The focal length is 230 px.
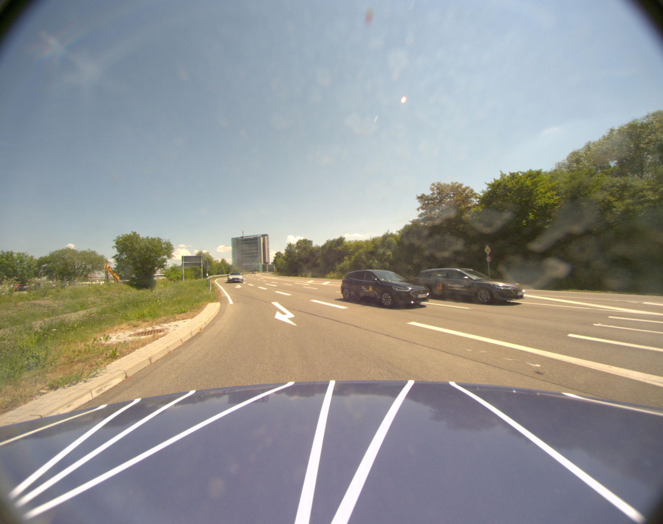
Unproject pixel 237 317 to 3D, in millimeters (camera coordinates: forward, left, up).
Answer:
(8046, 3297, -1821)

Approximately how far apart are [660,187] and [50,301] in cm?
3782

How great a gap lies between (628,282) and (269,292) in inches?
877

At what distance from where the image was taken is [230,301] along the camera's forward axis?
1228 cm

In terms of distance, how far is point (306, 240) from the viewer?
6717cm

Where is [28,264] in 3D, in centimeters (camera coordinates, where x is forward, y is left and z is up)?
(5339, 6978, 11)

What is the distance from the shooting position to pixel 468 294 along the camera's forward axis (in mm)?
10325

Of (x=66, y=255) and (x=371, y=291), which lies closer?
(x=371, y=291)

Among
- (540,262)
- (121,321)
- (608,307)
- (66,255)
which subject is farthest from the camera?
(66,255)

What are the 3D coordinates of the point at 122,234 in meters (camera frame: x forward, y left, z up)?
(30.43, 27.46, 3.91)

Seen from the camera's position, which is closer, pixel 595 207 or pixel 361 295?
pixel 361 295

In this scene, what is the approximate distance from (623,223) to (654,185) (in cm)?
261

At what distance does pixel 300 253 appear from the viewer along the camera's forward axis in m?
62.0

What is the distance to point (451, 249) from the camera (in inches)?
917

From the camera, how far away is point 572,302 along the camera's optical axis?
10554 mm

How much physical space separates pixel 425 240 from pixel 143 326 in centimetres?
2237

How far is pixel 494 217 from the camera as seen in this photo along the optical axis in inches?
808

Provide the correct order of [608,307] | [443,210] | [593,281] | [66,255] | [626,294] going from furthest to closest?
1. [66,255]
2. [443,210]
3. [593,281]
4. [626,294]
5. [608,307]

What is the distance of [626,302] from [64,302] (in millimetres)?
32208

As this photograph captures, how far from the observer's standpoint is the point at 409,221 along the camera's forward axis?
1023 inches

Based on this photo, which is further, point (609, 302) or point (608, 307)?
point (609, 302)

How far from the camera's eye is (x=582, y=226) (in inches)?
633

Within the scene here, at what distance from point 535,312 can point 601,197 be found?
14894mm
